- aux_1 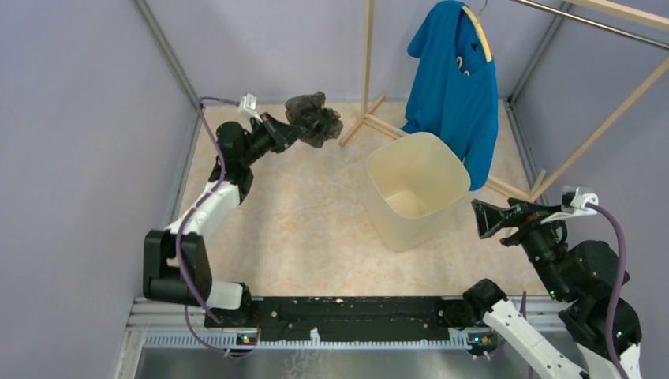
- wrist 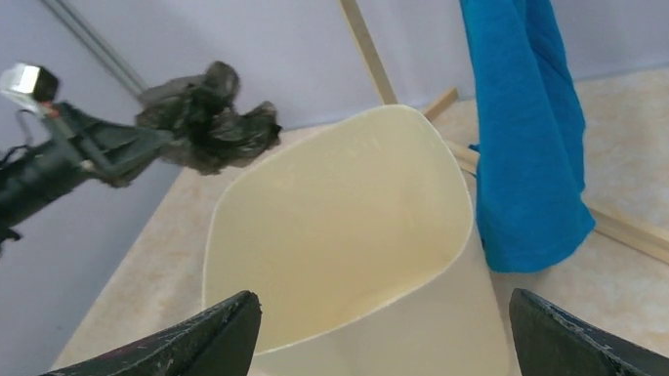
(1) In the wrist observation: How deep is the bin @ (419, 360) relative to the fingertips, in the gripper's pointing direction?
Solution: 5 centimetres
